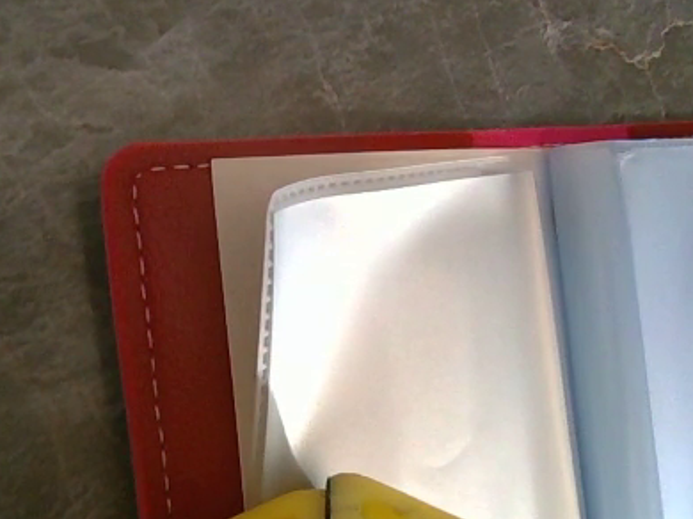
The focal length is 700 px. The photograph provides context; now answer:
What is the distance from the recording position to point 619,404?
0.397 feet

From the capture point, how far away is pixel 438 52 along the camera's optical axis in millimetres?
116

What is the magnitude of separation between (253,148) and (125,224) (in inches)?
0.82

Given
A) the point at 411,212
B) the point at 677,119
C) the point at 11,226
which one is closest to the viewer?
the point at 11,226

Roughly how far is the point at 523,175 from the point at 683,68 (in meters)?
0.06

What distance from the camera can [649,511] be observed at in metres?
0.12

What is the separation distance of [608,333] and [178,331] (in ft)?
0.24

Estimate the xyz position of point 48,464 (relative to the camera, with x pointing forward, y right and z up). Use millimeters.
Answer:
(83, -36, -25)

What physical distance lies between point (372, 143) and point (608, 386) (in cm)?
5.9

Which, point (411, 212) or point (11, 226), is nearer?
point (11, 226)

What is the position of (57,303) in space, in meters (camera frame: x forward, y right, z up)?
(0.084, -0.035, -0.005)

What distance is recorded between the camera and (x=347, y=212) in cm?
9.9

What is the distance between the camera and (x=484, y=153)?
0.12m

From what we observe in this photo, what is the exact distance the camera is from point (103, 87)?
88 mm

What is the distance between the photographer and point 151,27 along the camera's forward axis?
0.09 meters

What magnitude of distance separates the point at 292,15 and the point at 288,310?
0.143ft

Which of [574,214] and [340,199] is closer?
[340,199]

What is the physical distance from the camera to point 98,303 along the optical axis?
8.7 centimetres

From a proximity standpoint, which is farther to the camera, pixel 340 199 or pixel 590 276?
pixel 590 276

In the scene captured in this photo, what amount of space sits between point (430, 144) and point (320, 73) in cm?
2.1

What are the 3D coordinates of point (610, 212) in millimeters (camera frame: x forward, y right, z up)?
(119, 45, 8)

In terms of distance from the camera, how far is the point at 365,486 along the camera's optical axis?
87 millimetres

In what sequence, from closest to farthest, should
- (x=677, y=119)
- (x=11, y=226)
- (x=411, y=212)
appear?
(x=11, y=226), (x=411, y=212), (x=677, y=119)
